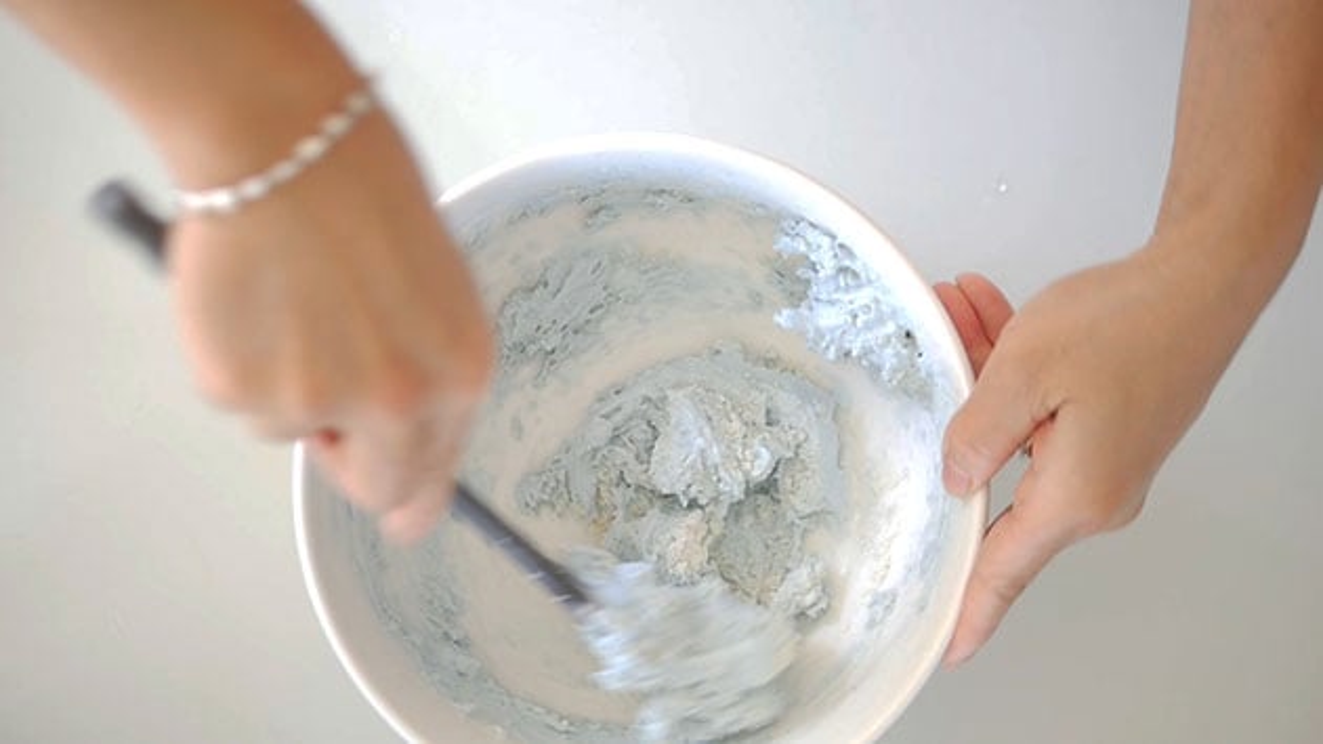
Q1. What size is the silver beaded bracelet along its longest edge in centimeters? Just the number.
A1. 6.0

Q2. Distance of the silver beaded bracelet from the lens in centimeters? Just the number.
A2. 54.0

